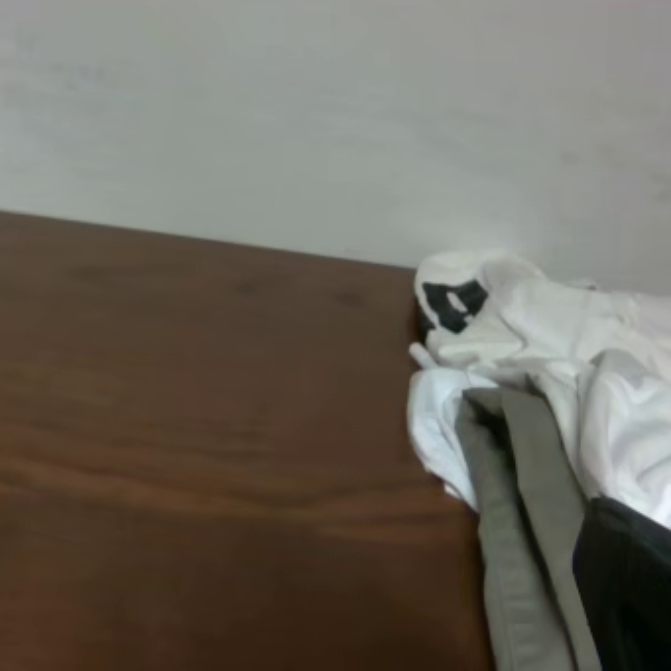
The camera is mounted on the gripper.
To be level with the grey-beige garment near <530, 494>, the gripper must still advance 16 cm.
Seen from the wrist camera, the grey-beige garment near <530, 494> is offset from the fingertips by 12 cm right.
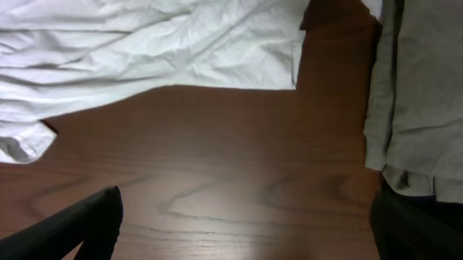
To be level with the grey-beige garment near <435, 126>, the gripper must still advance 20 cm.
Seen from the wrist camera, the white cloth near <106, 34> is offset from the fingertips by 19 cm left.
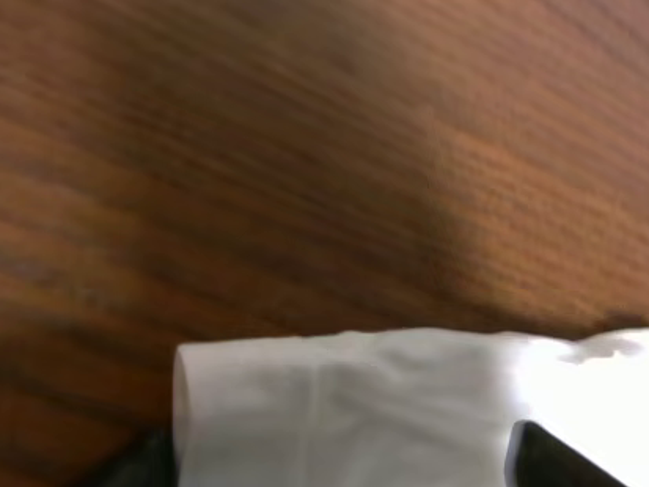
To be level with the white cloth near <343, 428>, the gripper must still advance 1 cm.
